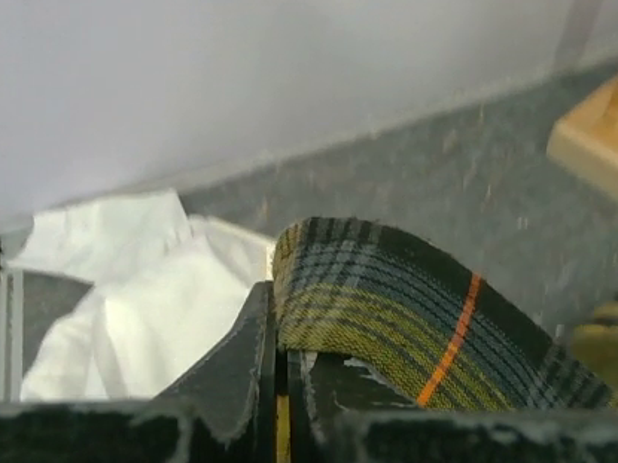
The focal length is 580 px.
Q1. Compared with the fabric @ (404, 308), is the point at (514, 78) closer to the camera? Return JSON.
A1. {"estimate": false}

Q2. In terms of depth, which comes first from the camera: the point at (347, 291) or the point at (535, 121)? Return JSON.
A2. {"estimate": "point at (347, 291)"}

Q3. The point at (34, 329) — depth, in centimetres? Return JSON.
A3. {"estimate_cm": 72.0}

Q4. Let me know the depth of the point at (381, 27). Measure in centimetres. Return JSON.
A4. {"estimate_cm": 70.3}

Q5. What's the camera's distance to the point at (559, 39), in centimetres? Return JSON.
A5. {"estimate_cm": 80.3}

